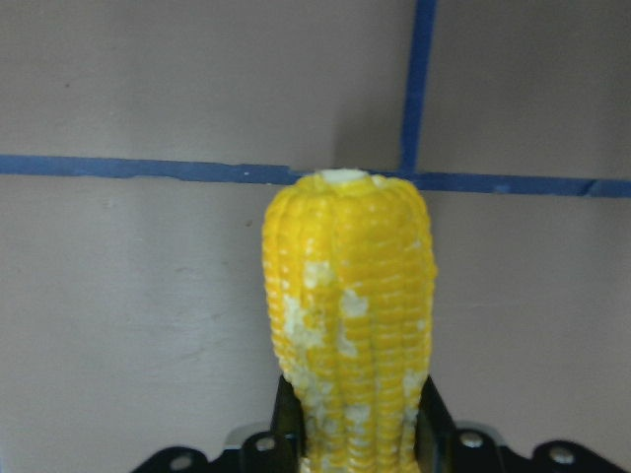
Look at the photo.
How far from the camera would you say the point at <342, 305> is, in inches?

Its depth is about 5.4 inches.

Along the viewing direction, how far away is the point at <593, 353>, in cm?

Somewhere near 25.6 centimetres.

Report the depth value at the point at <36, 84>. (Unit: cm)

Roughly 21.2 centimetres.

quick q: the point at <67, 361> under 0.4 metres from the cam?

Yes.

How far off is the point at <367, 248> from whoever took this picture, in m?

Close to 0.137 metres.

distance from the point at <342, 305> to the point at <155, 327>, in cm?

My estimate is 15.2 centimetres.

